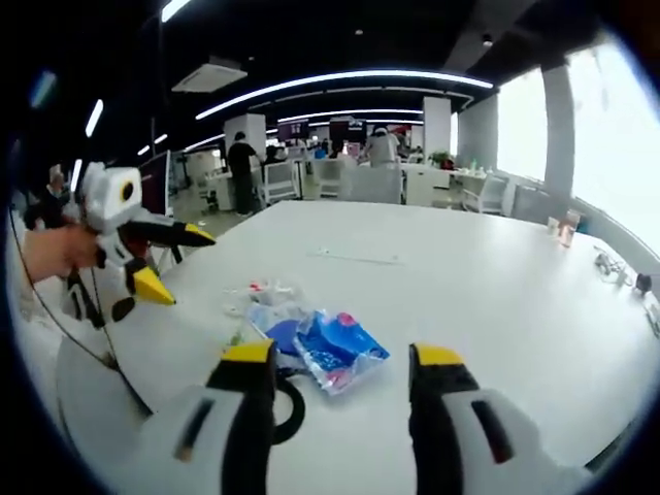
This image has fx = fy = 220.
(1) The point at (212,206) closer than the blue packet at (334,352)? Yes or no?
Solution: No.
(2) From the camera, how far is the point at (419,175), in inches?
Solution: 112.7
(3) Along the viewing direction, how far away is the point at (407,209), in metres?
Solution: 1.011
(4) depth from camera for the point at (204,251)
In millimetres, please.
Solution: 699
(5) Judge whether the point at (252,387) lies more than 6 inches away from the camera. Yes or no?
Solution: No.
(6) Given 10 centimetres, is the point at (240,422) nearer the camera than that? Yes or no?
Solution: Yes.
